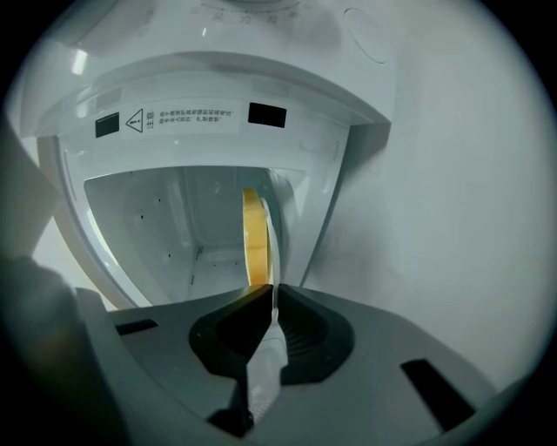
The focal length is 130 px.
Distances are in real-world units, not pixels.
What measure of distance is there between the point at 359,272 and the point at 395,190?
7.9 centimetres

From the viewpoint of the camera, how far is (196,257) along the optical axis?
0.365 metres

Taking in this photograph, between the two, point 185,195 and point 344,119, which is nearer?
point 344,119

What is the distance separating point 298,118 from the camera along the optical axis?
0.071 meters

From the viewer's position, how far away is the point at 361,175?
0.331ft

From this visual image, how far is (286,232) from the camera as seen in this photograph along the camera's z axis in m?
0.144

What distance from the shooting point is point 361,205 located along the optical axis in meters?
0.105

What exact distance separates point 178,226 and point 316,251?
338 millimetres

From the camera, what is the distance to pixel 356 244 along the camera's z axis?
11.2cm

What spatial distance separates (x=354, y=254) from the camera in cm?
11.4

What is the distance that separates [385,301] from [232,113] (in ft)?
0.567

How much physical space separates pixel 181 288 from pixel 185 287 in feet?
0.071

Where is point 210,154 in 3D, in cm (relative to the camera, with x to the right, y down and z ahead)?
(-4.1, -4.1, 6.9)

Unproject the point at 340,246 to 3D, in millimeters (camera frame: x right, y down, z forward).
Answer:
(66, 26, 131)

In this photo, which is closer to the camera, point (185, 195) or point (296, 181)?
point (296, 181)

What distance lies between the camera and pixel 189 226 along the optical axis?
13.46 inches

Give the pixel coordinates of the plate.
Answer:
(271, 237)

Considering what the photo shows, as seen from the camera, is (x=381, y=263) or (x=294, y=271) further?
(x=294, y=271)
